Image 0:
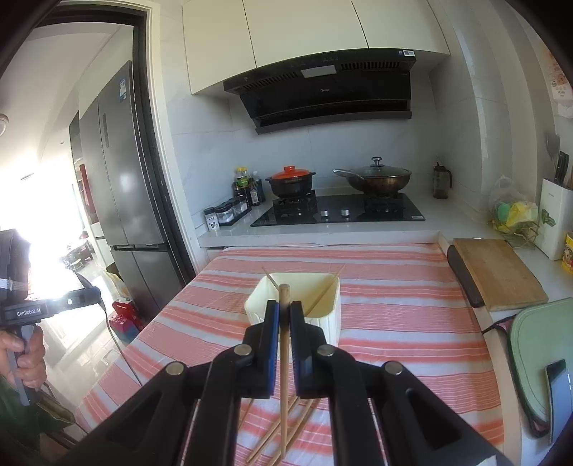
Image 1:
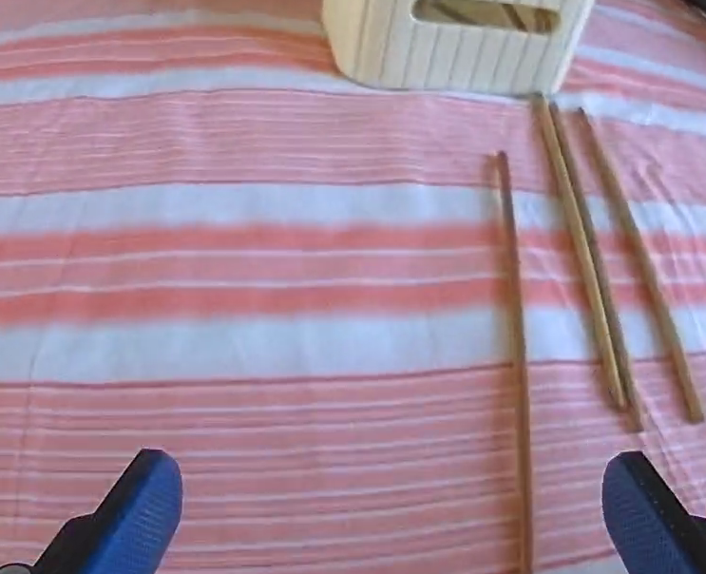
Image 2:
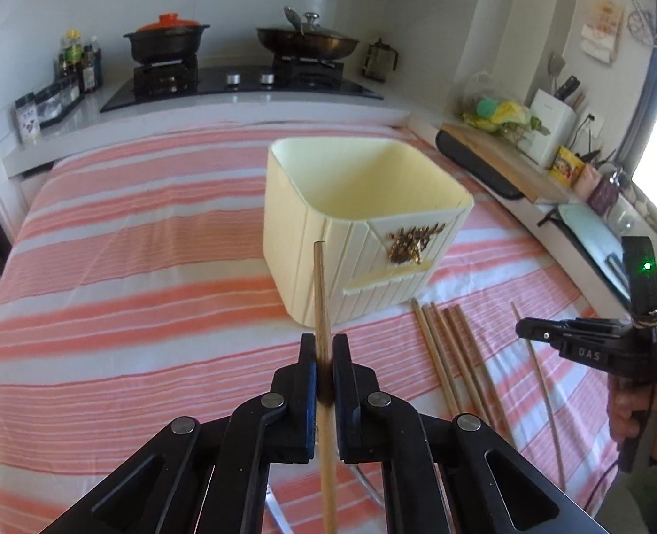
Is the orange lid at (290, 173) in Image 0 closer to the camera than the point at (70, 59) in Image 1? nope
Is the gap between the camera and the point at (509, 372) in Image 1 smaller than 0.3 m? yep
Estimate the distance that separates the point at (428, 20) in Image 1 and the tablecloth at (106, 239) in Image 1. approx. 0.22 m
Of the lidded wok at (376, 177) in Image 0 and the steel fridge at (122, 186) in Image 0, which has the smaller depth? the lidded wok
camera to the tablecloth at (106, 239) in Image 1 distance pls approx. 0.25 m
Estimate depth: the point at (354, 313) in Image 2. approx. 0.27 m
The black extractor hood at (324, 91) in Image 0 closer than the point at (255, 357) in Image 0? nope
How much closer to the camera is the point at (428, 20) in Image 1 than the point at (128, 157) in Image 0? 0.54 m
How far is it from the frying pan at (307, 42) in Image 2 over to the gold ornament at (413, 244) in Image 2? approx. 0.72 m
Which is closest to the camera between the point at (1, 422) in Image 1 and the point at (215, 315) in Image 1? the point at (1, 422) in Image 1
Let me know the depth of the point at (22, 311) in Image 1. approx. 0.22 m
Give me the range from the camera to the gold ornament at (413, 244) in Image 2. approx. 0.22 m
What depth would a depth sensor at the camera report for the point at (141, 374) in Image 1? approx. 0.21 m
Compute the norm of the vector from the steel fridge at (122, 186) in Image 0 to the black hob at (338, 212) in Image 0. approx. 1.18 m
